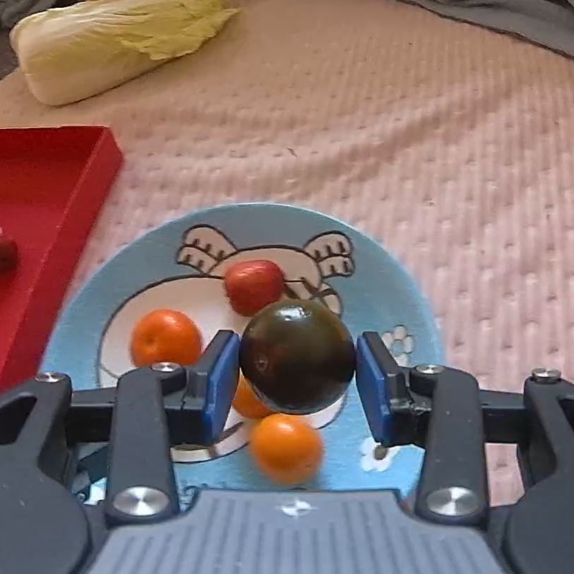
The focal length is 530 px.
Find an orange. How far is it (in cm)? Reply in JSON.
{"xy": [287, 447], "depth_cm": 21.2}
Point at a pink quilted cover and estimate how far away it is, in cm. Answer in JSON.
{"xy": [547, 238], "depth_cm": 27.4}
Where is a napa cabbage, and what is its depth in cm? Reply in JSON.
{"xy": [123, 47], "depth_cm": 39.6}
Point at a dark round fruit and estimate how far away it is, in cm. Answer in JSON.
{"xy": [298, 354], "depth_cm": 13.0}
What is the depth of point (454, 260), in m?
0.277
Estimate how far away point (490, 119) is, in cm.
33.0
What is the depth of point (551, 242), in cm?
27.2
